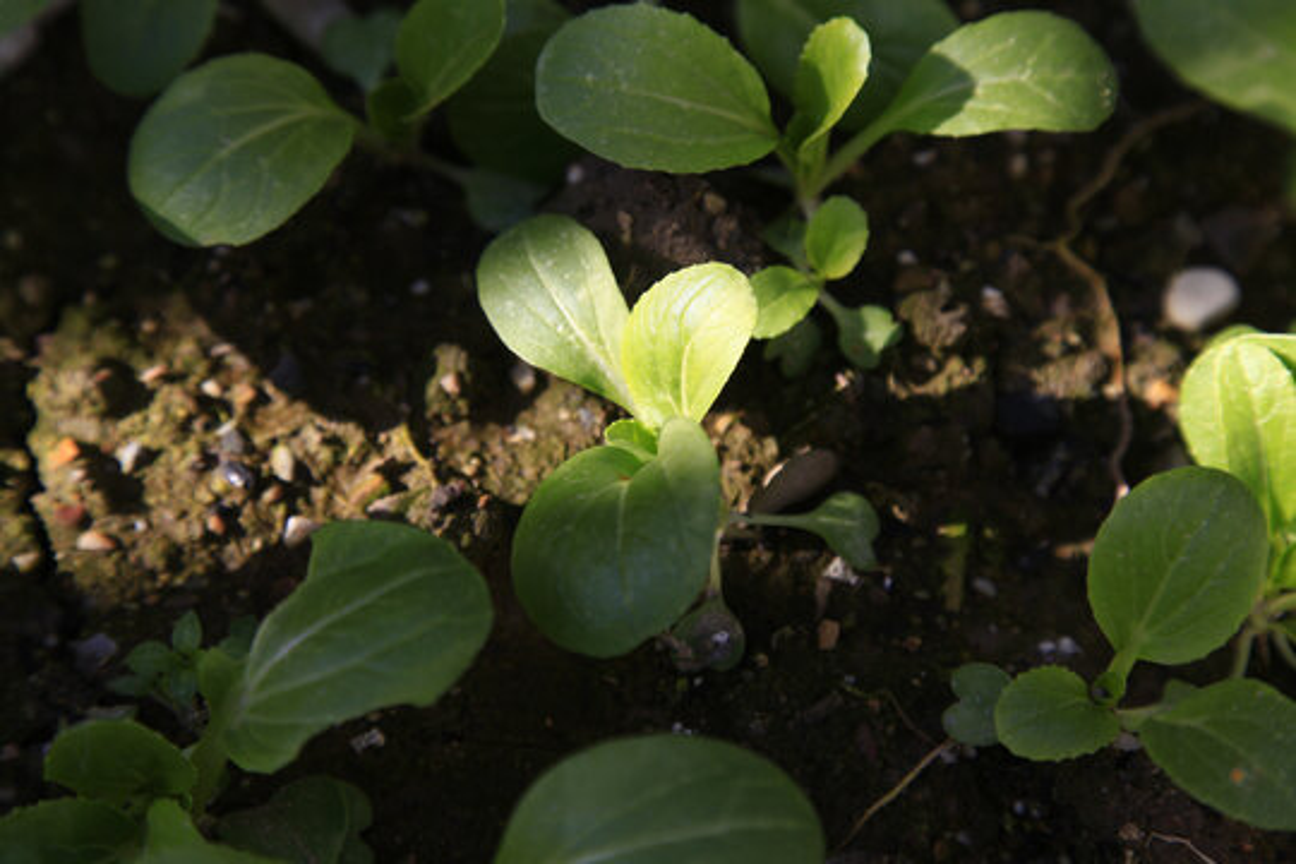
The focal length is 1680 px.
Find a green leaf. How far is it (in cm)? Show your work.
Pixel: (356, 639)
Endpoints: (224, 742), (462, 558)
Apparent size = √((462 - 224)² + (742 - 558)²) = 301 px
Actual size ≈ 4.0 cm
Depth = focal length · actual size / apparent size = 1680 · 4.0 / 301 = 22.3 cm
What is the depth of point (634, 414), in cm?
25.6
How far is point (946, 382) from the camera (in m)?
0.280
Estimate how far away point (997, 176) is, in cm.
30.8
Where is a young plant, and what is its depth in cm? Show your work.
Pixel: (651, 462)
Endpoints: (574, 222), (666, 625)
Apparent size = √((666 - 574)² + (625 - 222)²) = 413 px
Actual size ≈ 5.8 cm
Depth = focal length · actual size / apparent size = 1680 · 5.8 / 413 = 23.6 cm
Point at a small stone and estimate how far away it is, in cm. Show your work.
Pixel: (1201, 298)
Endpoints: (1165, 310), (1237, 282)
Apparent size = √((1237 - 1165)² + (310 - 282)²) = 77 px
Actual size ≈ 1.4 cm
Depth = focal length · actual size / apparent size = 1680 · 1.4 / 77 = 30.5 cm
